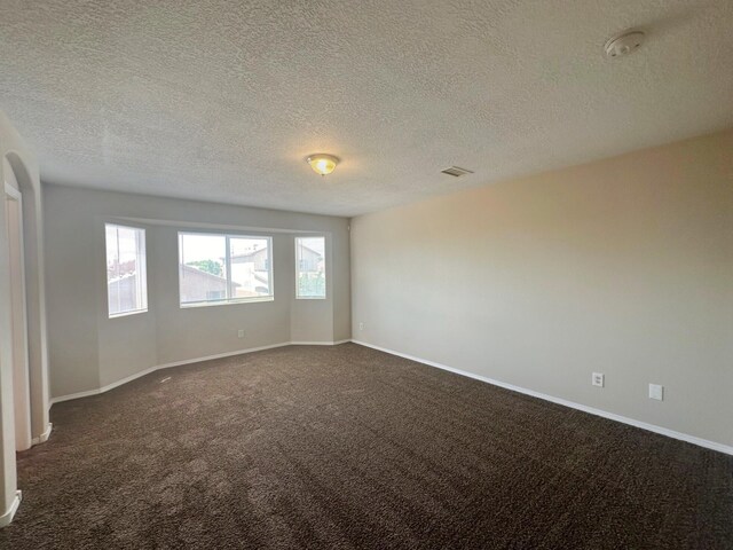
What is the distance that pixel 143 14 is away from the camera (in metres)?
1.19

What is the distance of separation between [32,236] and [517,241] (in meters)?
4.63

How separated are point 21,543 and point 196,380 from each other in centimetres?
232

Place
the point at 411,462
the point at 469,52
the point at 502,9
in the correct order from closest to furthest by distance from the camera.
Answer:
the point at 502,9 → the point at 469,52 → the point at 411,462

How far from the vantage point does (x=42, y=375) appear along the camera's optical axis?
2.59 meters

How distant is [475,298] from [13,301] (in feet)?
14.6

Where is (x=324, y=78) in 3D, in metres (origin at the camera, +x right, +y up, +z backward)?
(-0.22, 1.05, -1.61)

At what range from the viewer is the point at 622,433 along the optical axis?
259 centimetres

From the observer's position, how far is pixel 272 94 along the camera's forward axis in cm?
176

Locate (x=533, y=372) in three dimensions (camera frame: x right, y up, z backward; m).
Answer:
(1.88, -1.10, -3.41)

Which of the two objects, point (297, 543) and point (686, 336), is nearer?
point (297, 543)

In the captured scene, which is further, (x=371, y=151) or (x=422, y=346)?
(x=422, y=346)

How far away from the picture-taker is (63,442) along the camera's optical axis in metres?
2.54

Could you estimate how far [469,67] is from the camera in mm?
1538

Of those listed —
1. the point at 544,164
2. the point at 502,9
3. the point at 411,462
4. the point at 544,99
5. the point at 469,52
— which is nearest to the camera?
the point at 502,9

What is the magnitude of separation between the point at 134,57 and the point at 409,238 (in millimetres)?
3813

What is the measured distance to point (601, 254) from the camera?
2.89 meters

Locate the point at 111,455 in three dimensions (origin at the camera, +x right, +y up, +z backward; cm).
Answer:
(-199, -141, -236)

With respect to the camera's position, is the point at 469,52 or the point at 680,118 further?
the point at 680,118

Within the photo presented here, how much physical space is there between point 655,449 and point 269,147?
3882 mm

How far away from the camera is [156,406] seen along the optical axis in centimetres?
319

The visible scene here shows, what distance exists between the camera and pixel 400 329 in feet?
16.3

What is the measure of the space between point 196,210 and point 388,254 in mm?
3004
